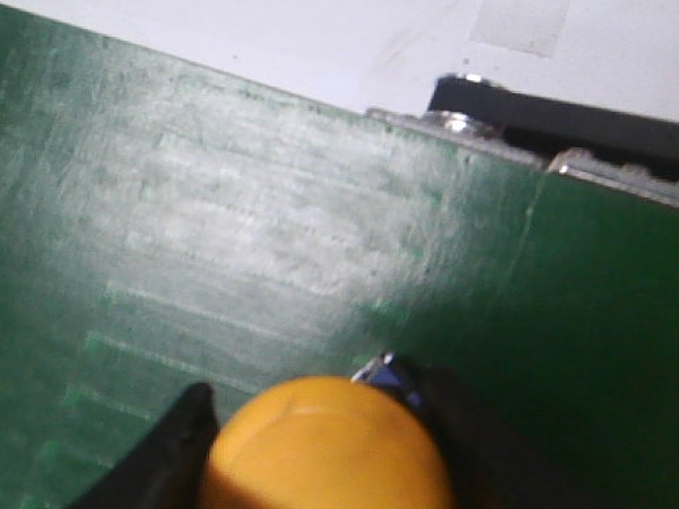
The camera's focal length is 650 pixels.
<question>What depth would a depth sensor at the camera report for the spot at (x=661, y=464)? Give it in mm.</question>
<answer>158 mm</answer>
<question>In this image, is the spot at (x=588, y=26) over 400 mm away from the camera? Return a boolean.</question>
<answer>false</answer>
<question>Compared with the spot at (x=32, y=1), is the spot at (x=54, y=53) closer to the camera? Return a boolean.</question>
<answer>true</answer>
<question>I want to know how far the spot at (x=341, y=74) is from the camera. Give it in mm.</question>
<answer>252 mm</answer>
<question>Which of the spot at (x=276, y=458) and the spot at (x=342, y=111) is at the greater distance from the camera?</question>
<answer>the spot at (x=342, y=111)</answer>
